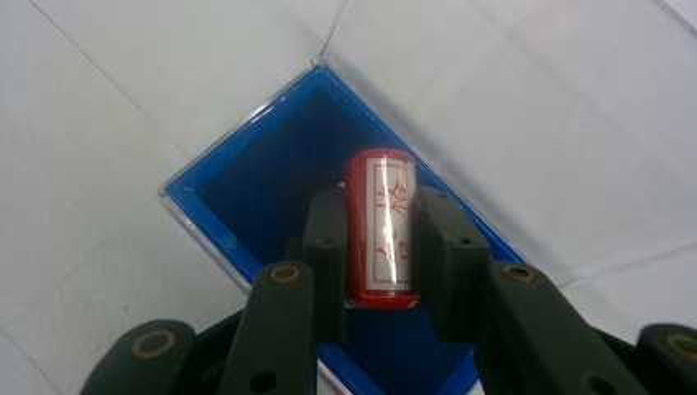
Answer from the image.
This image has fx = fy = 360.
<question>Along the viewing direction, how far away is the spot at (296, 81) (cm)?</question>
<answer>Its depth is about 15.0 centimetres.</answer>
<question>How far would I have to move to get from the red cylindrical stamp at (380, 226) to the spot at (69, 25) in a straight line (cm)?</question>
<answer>About 17.1 centimetres apart.</answer>
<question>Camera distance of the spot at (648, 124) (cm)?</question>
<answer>18.7 centimetres.</answer>
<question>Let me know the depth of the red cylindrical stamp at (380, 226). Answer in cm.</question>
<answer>The camera is 9.5 centimetres from the red cylindrical stamp at (380, 226).</answer>
